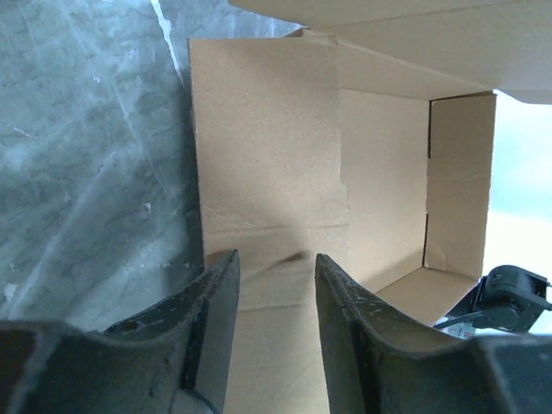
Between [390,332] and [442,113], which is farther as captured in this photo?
[442,113]

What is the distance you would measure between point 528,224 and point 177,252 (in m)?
0.773

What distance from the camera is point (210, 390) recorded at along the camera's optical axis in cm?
9.8

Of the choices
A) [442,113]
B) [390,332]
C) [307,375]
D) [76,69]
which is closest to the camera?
[390,332]

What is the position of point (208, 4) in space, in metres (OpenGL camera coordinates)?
(-0.035, 0.106, -0.190)

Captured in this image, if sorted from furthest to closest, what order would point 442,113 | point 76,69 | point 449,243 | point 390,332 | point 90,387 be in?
point 449,243
point 442,113
point 76,69
point 390,332
point 90,387

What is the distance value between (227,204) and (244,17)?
127mm

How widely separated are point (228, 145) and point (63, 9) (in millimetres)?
78

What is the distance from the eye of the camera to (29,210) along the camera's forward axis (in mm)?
129

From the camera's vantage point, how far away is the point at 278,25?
237 millimetres

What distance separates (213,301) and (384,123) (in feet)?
0.808

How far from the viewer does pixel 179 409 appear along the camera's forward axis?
0.074 meters

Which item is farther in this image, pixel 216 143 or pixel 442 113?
pixel 442 113

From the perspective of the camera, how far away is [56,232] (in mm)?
137

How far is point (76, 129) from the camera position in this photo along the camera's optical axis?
14.1cm

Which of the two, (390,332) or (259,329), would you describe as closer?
(390,332)

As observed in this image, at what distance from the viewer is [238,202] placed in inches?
5.79

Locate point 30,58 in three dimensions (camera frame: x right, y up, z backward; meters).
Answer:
(-0.086, 0.052, -0.127)

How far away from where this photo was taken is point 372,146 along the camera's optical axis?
295 millimetres

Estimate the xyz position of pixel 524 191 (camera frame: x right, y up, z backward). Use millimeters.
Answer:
(486, 31, -696)

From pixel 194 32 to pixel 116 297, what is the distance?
0.133m

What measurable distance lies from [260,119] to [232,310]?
7.4cm

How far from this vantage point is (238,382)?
0.155 meters
